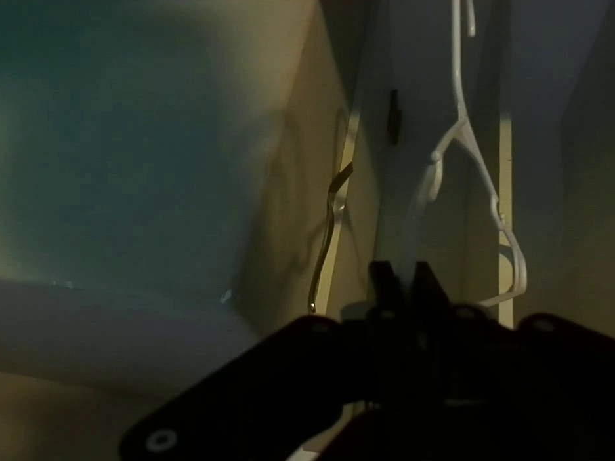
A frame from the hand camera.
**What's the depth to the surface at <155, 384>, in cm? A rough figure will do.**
67 cm

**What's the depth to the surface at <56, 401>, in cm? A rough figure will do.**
94 cm

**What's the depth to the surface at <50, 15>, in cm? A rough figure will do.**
43 cm

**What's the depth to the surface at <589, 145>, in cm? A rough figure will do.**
82 cm

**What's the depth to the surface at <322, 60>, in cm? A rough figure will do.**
45 cm

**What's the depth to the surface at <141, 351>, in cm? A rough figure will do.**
45 cm

